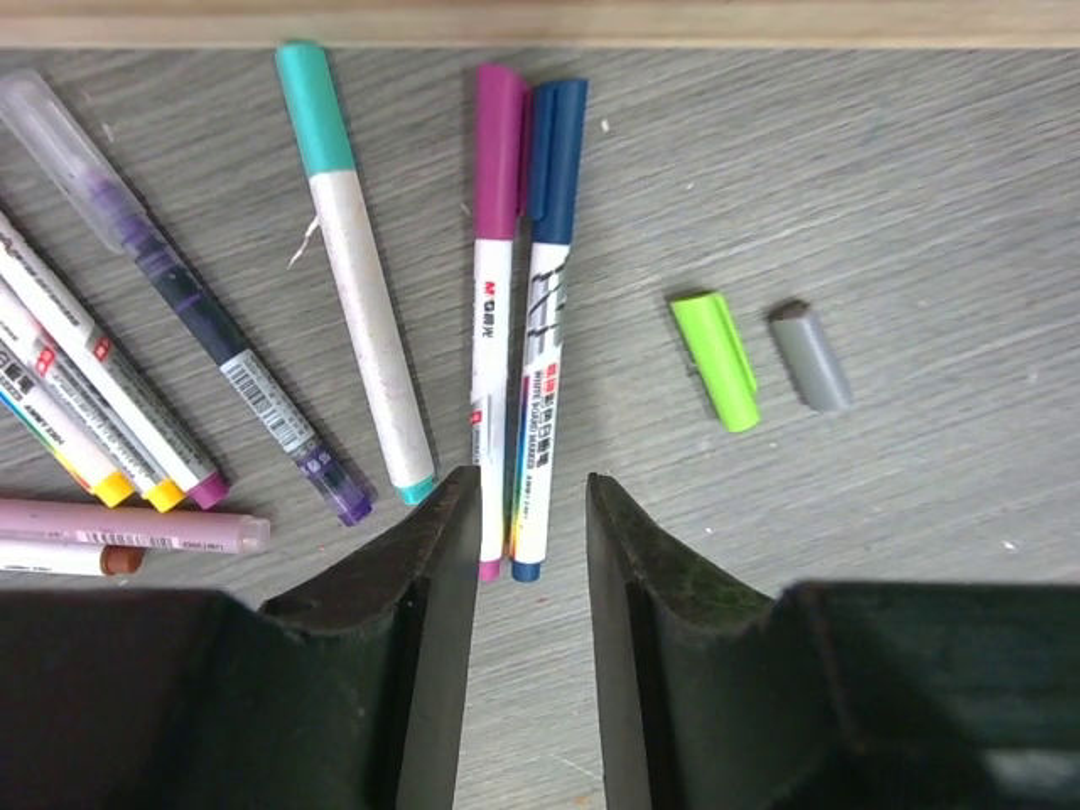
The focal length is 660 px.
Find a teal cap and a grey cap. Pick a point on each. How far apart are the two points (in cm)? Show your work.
Teal cap: at (321, 130), depth ≈ 16.3 cm
Grey cap: at (797, 329), depth ≈ 18.0 cm
Offset in the image plane ≈ 13.3 cm
Depth offset = 18.0 - 16.3 = 1.7 cm
Distance = sqrt(offset in the image plane^2 + depth offset^2) = sqrt(13.3^2 + 1.7^2) = 13.4 cm
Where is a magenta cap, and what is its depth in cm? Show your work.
Location: (500, 88)
Edges: (498, 239), (503, 67)
Size in pixels = sqrt((503 - 498)^2 + (239 - 67)^2) = 172 px
Actual size ≈ 4.1 cm
Depth = focal length * actual size / size in pixels = 660 * 4.1 / 172 = 15.7 cm
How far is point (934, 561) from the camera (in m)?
0.212
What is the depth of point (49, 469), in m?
0.195
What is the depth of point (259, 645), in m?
0.040
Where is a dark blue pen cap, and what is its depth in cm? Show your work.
Location: (557, 100)
Edges: (551, 243), (560, 82)
Size in pixels = sqrt((560 - 551)^2 + (243 - 82)^2) = 161 px
Actual size ≈ 3.8 cm
Depth = focal length * actual size / size in pixels = 660 * 3.8 / 161 = 15.6 cm
